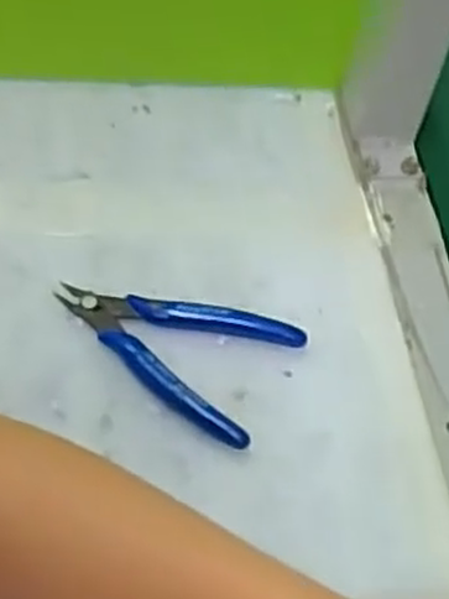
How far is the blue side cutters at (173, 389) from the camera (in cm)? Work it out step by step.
Opposite edges: (55, 294), (306, 345)
Physical size: about 12.7 cm
Size in pixels = sqrt((306 - 55)^2 + (345 - 294)^2) = 256 px
Focal length: about 950 px
Distance from the camera = focal length * physical size / size in pixels = 950 * 12.7 / 256 = 47.1 cm
